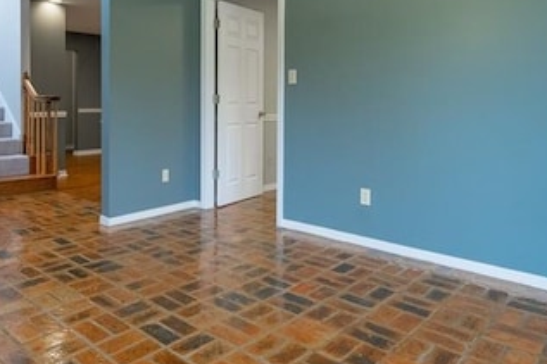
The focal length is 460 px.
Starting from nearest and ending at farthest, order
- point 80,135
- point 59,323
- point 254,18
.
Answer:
1. point 59,323
2. point 254,18
3. point 80,135

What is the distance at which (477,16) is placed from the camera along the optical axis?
120 inches

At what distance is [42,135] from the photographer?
5.30 meters

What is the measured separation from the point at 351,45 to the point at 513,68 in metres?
1.04

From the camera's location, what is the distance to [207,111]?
447cm

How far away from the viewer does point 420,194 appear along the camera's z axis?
342 centimetres

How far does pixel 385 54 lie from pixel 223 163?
78.3 inches

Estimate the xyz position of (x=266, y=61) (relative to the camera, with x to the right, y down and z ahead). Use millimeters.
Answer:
(-109, -1469, 5473)

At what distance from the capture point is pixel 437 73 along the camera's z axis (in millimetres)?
3236

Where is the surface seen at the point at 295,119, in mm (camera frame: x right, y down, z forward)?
(157, -530, 3860)

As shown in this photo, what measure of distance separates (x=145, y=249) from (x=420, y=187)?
1972mm

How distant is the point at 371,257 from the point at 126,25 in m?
2.73

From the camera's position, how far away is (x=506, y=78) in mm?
3033

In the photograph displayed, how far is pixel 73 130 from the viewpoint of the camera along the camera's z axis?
29.0 ft

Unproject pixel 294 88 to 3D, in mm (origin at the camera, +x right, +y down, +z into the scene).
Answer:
(146, -784, 3825)

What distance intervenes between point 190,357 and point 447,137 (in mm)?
2202

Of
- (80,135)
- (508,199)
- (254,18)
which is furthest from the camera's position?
(80,135)

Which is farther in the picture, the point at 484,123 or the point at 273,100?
the point at 273,100

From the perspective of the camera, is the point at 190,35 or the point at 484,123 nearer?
the point at 484,123

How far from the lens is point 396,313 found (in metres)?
2.63

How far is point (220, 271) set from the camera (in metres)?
3.01

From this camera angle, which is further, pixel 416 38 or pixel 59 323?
pixel 416 38

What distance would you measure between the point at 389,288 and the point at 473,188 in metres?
0.88
